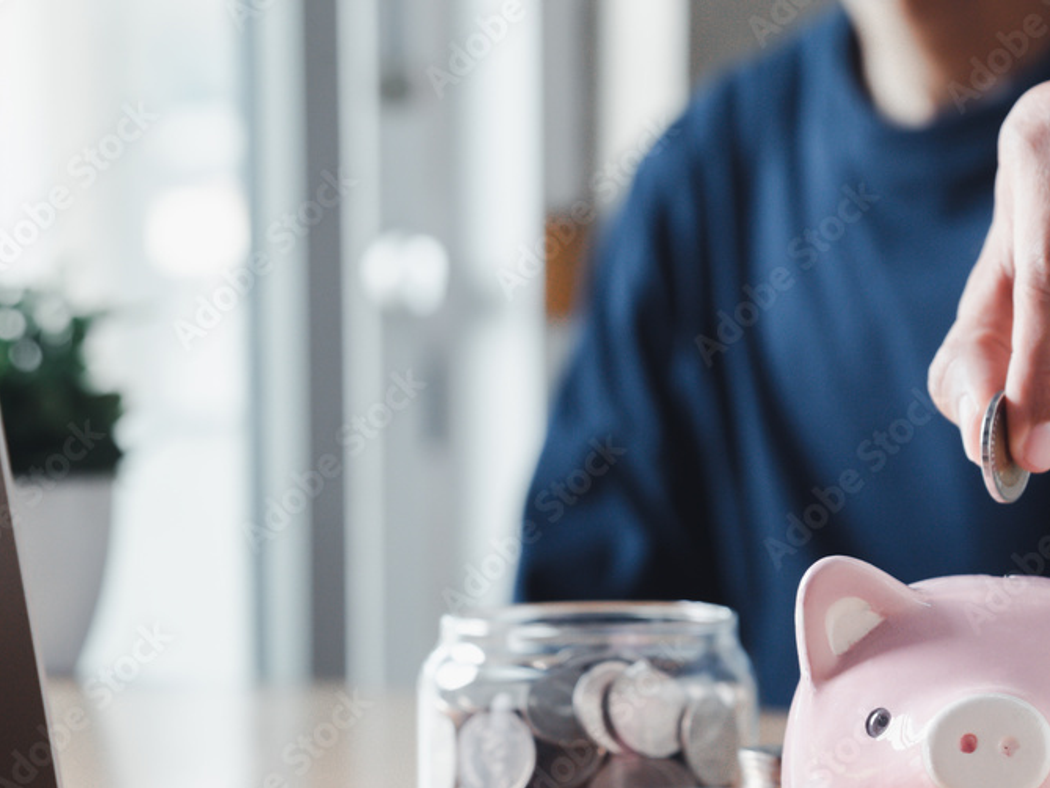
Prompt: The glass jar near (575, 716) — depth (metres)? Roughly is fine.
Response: 0.64 m

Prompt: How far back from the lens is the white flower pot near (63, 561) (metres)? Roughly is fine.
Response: 1.24 m

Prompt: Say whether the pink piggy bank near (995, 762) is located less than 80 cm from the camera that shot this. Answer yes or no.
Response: yes

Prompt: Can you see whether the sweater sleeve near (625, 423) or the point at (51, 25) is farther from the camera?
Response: the point at (51, 25)

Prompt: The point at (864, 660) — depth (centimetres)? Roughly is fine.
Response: 56 cm

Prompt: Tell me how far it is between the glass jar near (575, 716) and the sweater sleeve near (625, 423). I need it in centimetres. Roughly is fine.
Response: 53 cm

